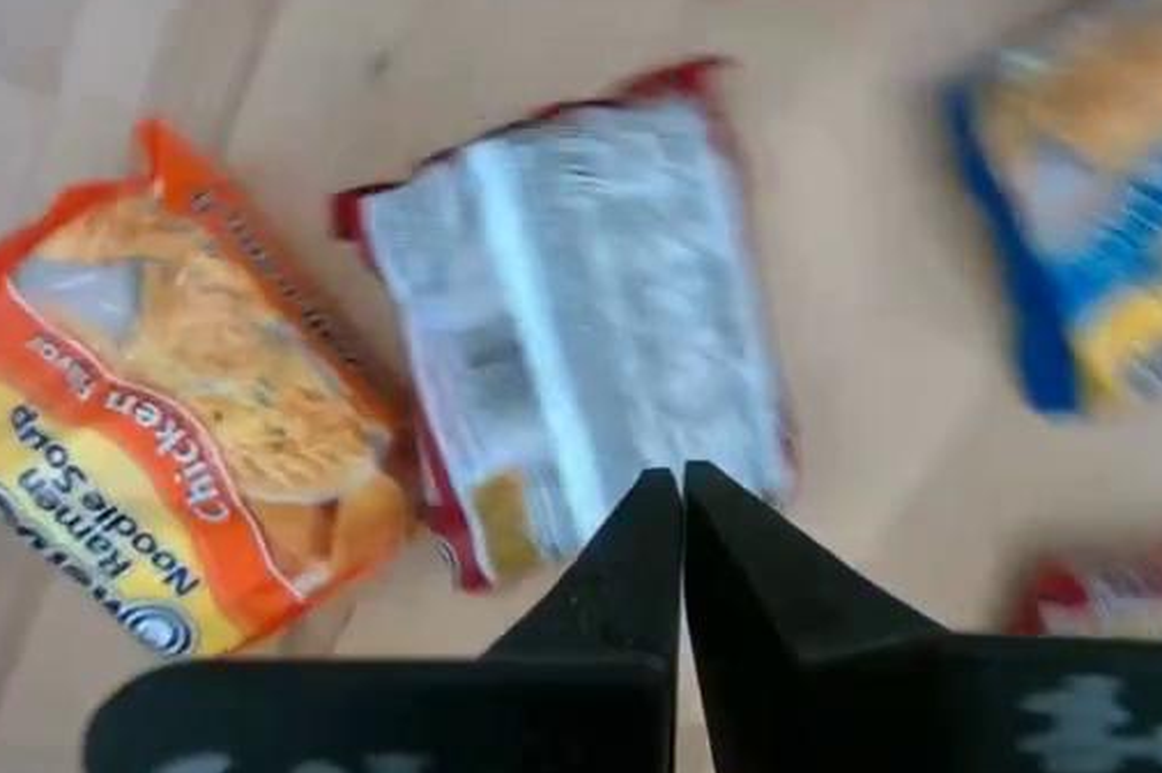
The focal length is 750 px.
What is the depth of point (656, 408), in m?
0.188
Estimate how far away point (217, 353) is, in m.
0.200
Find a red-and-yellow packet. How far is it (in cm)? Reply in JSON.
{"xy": [118, 383], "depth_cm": 19.8}
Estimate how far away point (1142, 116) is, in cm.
19.1
